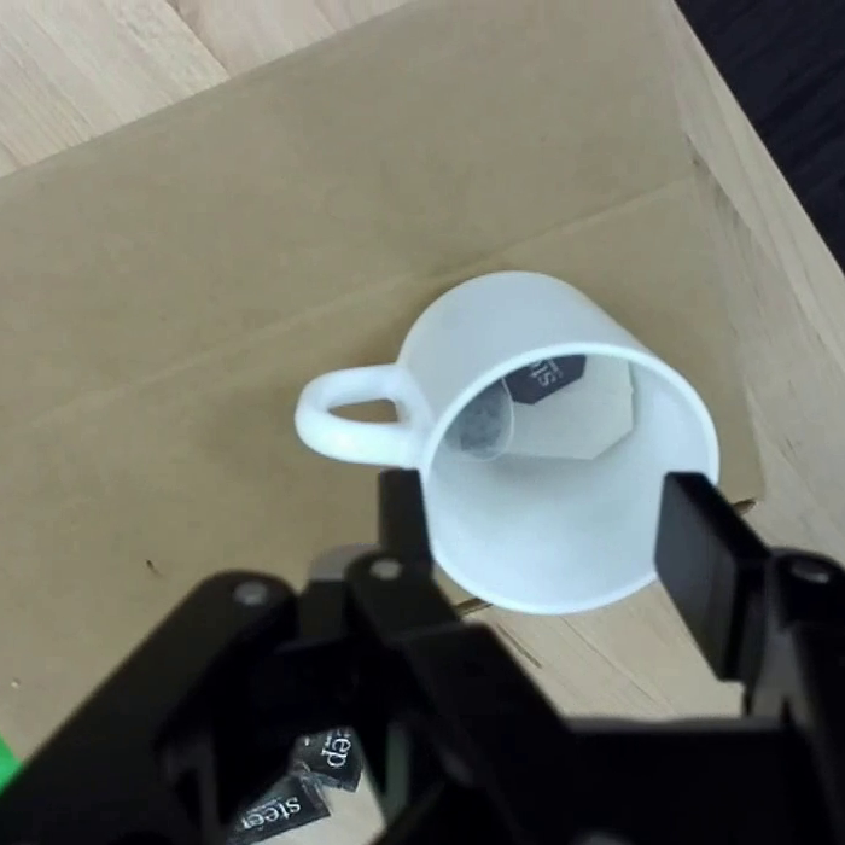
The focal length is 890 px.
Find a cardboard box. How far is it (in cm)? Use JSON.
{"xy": [23, 372], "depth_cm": 29.7}
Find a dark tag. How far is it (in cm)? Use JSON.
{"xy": [554, 378], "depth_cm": 28.8}
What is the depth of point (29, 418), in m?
0.303
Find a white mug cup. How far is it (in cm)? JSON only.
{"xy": [543, 523], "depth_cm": 26.5}
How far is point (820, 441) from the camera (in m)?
0.428
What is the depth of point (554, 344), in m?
0.212
